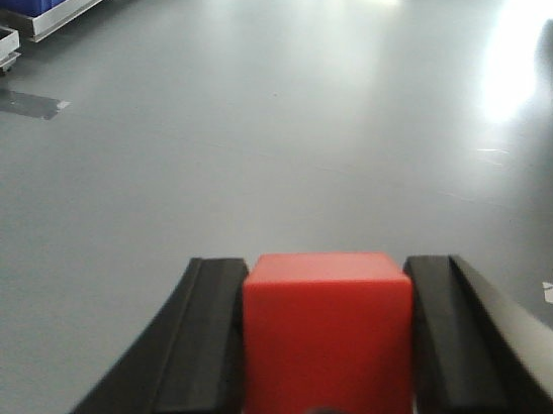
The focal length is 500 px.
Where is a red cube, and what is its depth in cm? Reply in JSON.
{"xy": [327, 315], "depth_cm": 9.7}
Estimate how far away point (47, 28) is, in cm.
210.2
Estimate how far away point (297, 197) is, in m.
1.619
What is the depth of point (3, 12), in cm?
201.9
